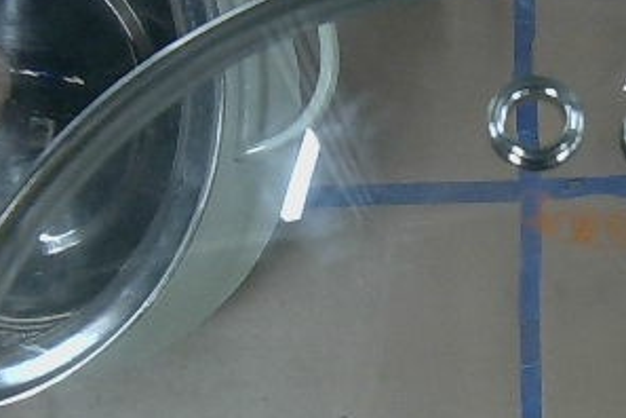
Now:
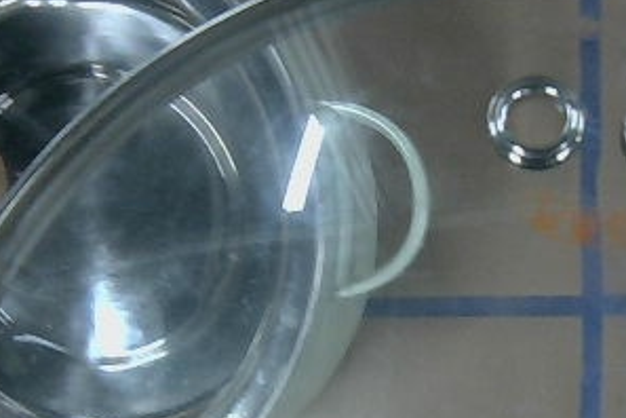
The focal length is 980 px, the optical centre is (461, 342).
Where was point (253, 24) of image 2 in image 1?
moved
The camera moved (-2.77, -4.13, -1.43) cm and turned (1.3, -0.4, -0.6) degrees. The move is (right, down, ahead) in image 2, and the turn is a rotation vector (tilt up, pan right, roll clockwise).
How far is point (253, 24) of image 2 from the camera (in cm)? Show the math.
Match in image 1: it moved, so can't triangulate
Estimated depth ≈ 14.2 cm
